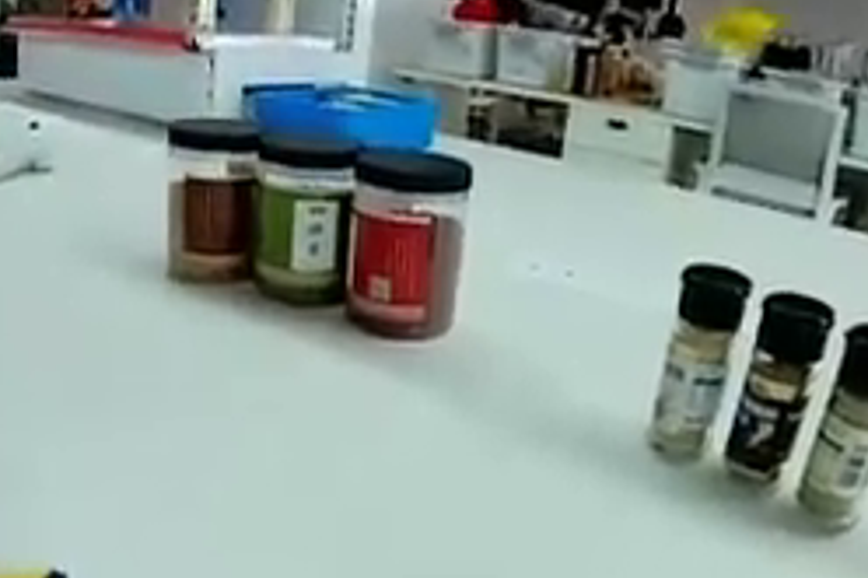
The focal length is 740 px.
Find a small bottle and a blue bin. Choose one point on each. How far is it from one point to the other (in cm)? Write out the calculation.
Small bottle: at (715, 292), depth ~ 38.2 cm
Blue bin: at (372, 117), depth ~ 108.6 cm
Difference across the image ~ 36.1 cm
Depth difference = 108.6 - 38.2 = 70.4 cm
Distance = sqrt(difference across the image**2 + depth difference**2) = sqrt(36.1**2 + 70.4**2) = 79.1 cm
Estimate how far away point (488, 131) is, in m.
3.785
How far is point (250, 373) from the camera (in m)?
0.441
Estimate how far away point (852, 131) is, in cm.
223.5
